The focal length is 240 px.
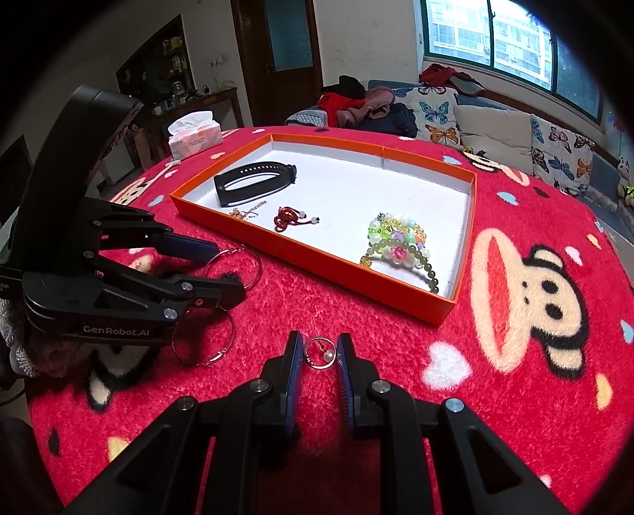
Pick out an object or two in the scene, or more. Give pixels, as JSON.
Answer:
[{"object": "dark door", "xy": [285, 59]}, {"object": "pearl ring", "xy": [320, 353]}]

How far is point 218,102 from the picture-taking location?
72.29 inches

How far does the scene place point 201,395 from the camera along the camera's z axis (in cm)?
12.2

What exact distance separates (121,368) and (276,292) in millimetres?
142

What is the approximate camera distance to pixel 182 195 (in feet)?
0.828

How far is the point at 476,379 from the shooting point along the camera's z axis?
4.50 inches

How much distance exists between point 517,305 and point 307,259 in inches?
6.57

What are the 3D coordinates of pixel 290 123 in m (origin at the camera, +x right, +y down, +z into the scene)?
(-0.155, -0.849, 1.174)

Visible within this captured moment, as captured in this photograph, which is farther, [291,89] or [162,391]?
[291,89]

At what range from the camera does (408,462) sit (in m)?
0.045

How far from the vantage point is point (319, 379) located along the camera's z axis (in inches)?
5.12

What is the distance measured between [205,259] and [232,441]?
0.165 meters

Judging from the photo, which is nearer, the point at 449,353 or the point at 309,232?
the point at 449,353

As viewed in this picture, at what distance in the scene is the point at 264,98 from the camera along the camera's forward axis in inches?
81.12

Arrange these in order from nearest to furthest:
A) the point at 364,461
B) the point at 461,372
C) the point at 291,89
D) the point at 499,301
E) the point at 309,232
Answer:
the point at 364,461, the point at 461,372, the point at 499,301, the point at 309,232, the point at 291,89

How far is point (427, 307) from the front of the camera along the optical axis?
13.2 centimetres

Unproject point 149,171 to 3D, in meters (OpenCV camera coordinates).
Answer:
(-0.401, -0.244, 0.441)

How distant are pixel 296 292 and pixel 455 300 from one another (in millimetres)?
106
